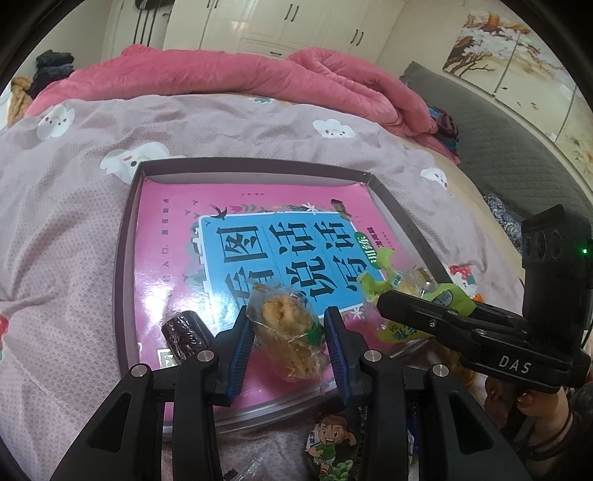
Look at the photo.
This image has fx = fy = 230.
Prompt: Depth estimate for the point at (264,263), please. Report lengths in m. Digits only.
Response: 0.190

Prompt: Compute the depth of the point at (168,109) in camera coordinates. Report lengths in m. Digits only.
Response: 0.284

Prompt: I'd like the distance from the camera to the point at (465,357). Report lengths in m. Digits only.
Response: 0.085

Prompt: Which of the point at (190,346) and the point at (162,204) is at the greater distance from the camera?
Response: point at (162,204)

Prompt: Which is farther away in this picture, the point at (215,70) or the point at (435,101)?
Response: point at (435,101)

